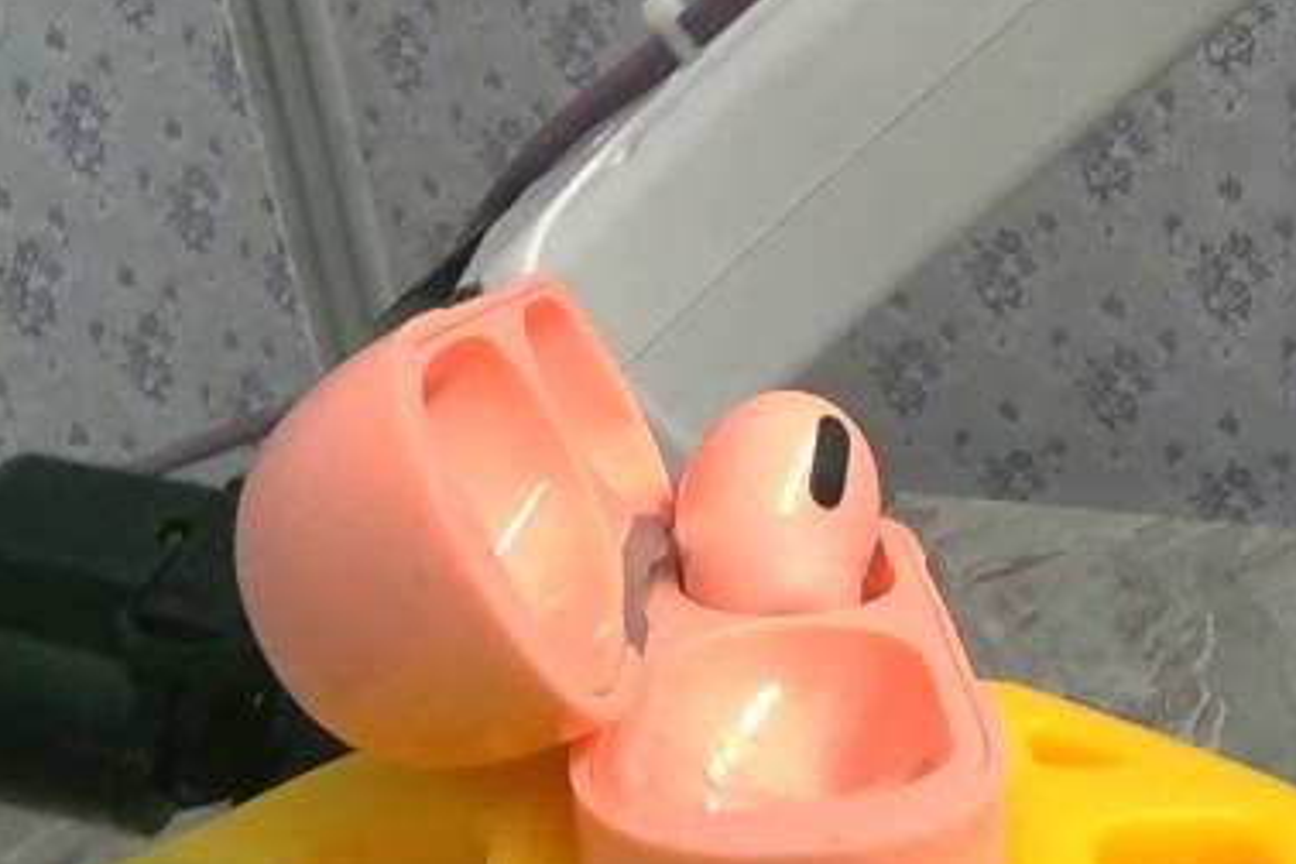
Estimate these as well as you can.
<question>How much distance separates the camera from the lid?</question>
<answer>I'd estimate 0.069m.</answer>
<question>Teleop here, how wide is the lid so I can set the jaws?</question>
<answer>0.023m or so.</answer>
